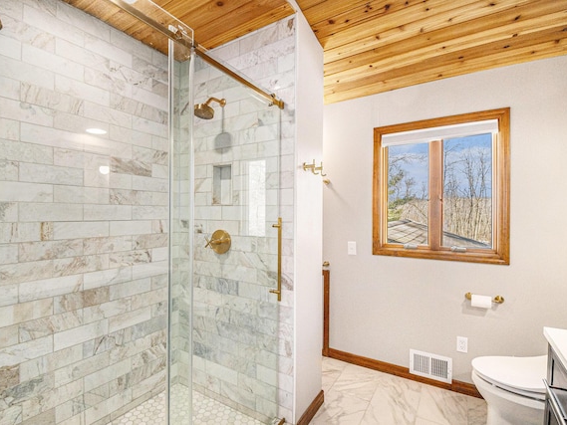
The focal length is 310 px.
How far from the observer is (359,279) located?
2.72 metres

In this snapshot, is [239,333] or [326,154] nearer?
[239,333]

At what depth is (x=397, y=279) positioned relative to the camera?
2.57 m

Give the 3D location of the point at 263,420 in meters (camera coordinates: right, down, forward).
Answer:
(-0.12, 1.19, 1.74)

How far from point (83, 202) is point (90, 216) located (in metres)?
0.09

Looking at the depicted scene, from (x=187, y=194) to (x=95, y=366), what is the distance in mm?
1310

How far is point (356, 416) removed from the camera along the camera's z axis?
6.62 feet

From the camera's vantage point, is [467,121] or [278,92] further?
[467,121]

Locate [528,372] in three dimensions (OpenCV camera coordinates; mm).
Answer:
(1328, 871, 1695)

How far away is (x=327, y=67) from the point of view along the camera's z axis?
2324mm

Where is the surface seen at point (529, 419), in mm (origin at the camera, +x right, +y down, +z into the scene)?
(1247, 1052, 1585)

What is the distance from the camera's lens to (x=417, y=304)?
8.18 feet

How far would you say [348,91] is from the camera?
267 centimetres

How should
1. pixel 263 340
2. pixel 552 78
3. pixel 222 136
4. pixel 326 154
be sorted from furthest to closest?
1. pixel 326 154
2. pixel 552 78
3. pixel 263 340
4. pixel 222 136

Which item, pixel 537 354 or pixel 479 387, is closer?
pixel 479 387

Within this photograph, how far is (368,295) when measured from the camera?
2.68 m

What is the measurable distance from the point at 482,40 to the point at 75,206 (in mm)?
2620

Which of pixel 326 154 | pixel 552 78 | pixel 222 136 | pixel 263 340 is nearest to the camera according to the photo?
pixel 222 136

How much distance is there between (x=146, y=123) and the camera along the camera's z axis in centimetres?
192

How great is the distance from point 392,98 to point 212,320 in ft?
7.42

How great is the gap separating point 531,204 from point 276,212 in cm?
178

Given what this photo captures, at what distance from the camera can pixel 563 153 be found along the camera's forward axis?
208 centimetres

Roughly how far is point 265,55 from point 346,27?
0.52m
